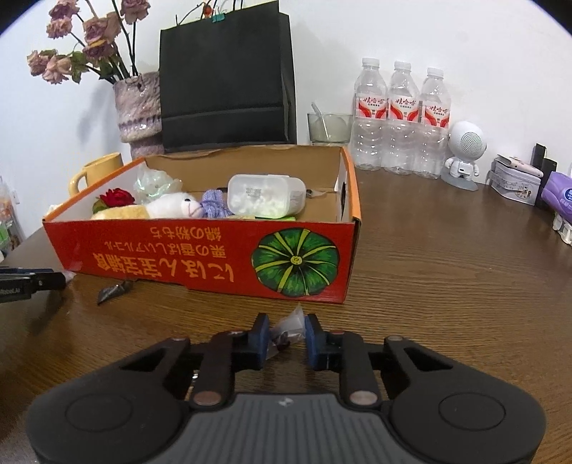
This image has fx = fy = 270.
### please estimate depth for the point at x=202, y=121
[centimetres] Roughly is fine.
around 43cm

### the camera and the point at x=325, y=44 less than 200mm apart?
nope

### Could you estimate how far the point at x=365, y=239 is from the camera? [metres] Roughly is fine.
around 0.27m

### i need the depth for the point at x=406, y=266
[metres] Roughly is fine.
around 0.23m

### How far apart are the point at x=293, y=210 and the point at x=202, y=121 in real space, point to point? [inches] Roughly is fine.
around 12in

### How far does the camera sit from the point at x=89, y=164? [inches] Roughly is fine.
around 18in

